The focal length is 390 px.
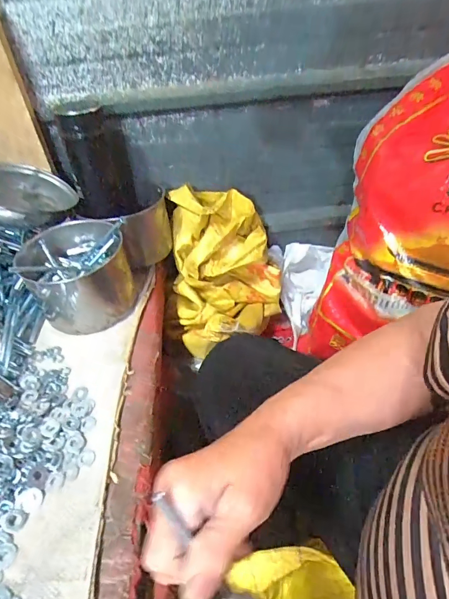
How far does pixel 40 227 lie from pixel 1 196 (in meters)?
0.10

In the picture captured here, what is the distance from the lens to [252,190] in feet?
2.23

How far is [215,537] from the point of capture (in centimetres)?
22.2

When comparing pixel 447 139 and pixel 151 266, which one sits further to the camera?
pixel 151 266

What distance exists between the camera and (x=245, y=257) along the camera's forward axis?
603 mm

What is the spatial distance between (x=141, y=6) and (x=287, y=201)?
0.36 m

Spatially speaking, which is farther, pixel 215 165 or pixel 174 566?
pixel 215 165

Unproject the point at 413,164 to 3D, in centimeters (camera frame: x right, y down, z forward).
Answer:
(23.4, -16.5, 48.5)

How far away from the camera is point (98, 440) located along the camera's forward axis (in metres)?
0.39

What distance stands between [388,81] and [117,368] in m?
0.56

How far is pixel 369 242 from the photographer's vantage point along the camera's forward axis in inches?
20.20

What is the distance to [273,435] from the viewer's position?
272mm

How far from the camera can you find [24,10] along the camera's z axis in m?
0.47

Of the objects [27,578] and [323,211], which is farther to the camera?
[323,211]

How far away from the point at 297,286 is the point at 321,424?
44.4 centimetres

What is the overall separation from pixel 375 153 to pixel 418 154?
0.181 feet

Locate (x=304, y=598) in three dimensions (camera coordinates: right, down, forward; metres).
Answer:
(0.089, 0.329, 0.414)

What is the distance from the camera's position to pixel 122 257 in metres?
0.51

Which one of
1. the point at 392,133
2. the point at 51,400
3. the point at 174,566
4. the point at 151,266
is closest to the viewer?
the point at 174,566

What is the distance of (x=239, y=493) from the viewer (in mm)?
233

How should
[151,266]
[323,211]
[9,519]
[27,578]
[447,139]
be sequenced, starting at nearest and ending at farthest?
[27,578], [9,519], [447,139], [151,266], [323,211]

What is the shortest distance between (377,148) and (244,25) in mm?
232

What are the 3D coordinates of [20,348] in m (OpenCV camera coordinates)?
(-0.256, 0.062, 0.481)
